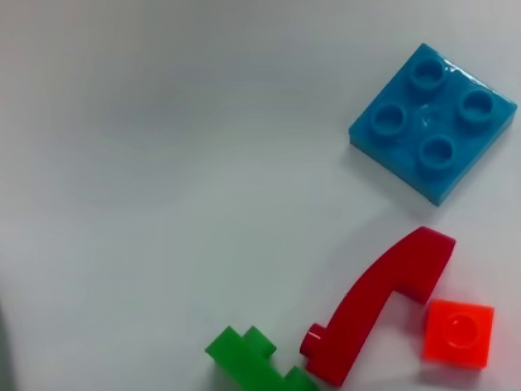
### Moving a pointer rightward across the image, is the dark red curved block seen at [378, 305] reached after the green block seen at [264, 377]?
yes

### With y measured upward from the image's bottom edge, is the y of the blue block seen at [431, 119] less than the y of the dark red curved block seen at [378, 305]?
no

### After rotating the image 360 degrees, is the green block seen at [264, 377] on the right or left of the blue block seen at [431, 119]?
left

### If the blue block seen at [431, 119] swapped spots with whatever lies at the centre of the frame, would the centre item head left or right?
right

